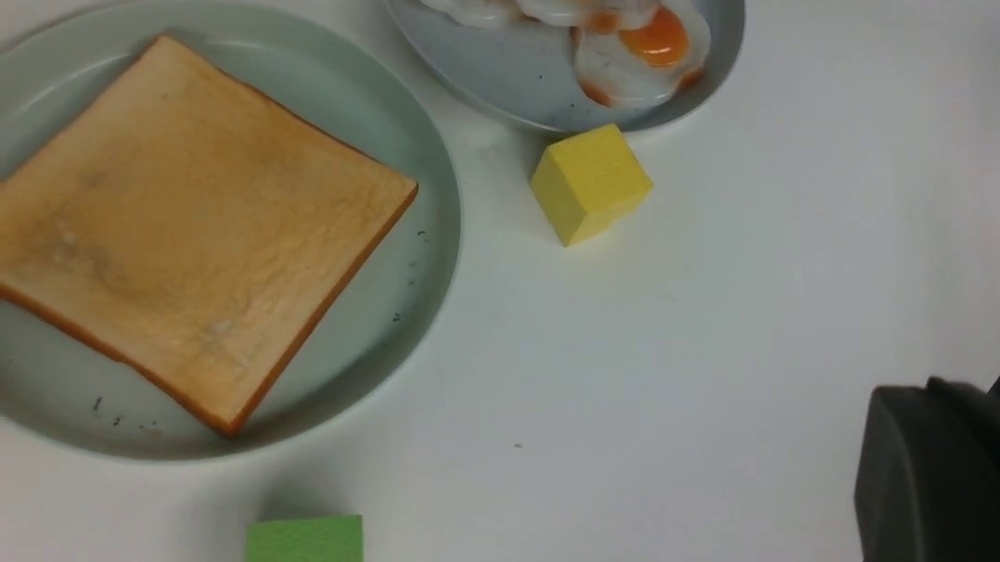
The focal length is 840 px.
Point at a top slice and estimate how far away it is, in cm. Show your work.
Location: (196, 215)
Opposite edges: (48, 142), (324, 310)
Size in pixels = sqrt((324 - 48)^2 + (310 - 142)^2) = 323 px
Real size ≈ 11.5 cm
Distance = focal length * real size / size in pixels = 840 * 11.5 / 323 = 29.9 cm
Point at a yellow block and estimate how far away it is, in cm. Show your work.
Location: (591, 183)
Opposite edges: (543, 208), (633, 155)
Size in pixels = sqrt((633 - 543)^2 + (208 - 155)^2) = 104 px
Real size ≈ 4.6 cm
Distance = focal length * real size / size in pixels = 840 * 4.6 / 104 = 37.2 cm
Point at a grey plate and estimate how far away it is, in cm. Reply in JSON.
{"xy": [505, 67], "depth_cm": 39.2}
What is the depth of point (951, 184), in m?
0.45
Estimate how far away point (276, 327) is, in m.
0.30
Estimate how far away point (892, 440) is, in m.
0.10
